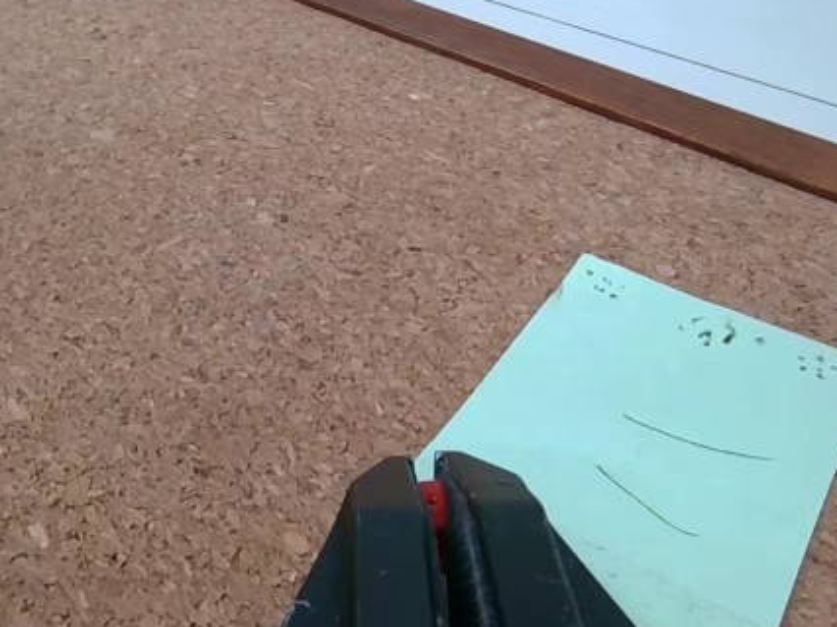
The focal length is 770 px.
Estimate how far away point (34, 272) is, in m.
0.145
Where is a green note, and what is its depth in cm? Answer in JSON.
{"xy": [674, 425], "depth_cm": 11.5}
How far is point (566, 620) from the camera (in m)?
0.067
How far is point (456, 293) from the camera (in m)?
0.137
